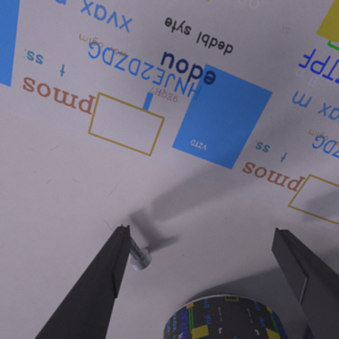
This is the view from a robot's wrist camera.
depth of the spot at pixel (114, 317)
About 137 mm

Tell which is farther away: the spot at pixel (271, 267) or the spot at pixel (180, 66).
The spot at pixel (271, 267)

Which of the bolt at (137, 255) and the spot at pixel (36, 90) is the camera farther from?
The bolt at (137, 255)

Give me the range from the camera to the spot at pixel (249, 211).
About 106 mm

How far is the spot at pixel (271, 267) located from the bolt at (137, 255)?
About 66 mm

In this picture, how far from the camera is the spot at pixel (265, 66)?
About 82 mm

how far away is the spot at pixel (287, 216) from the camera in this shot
About 107 mm

